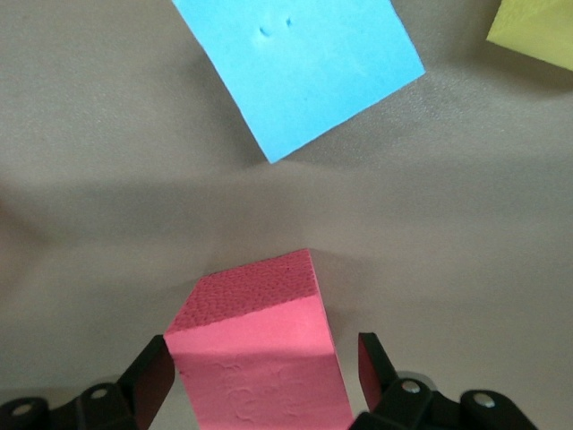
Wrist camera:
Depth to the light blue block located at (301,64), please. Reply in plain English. I'd estimate 4.3 inches.
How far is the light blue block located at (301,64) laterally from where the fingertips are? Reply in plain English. Around 0.6 inches right.
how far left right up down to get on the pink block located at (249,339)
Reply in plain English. That's 0.2 inches left and 0.7 inches up.
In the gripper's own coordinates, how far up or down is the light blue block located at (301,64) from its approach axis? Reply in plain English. Around 4.5 inches up, I think.
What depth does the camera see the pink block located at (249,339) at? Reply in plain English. 5.0 inches from the camera.
